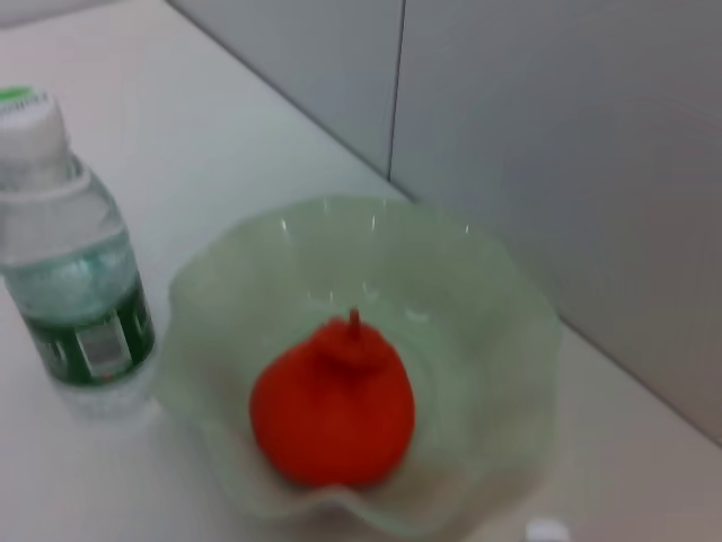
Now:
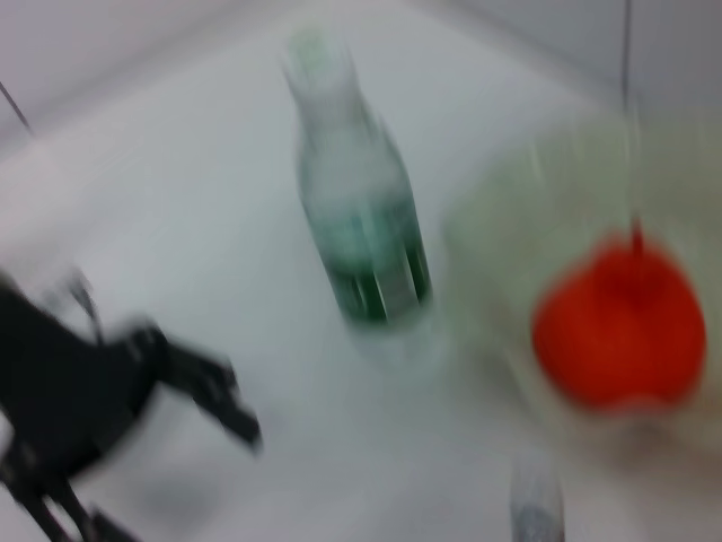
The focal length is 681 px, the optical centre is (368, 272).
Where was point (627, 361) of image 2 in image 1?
[331, 445]
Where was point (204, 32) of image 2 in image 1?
out of view
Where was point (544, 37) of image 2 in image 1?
[322, 85]
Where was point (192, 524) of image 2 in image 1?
out of view
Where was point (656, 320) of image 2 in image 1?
[364, 404]
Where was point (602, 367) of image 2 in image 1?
[308, 450]
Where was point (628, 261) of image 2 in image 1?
[346, 343]
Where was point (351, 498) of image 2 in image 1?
out of view
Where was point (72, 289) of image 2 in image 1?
out of view
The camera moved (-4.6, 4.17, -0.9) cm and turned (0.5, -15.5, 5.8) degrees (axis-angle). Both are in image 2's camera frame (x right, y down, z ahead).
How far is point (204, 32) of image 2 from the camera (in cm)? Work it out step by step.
Match in image 1: out of view, so can't triangulate
Depth by eye ≈ 75.0 cm
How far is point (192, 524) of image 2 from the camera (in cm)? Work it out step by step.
Match in image 1: out of view, so can't triangulate
Depth by eye ≈ 38.5 cm
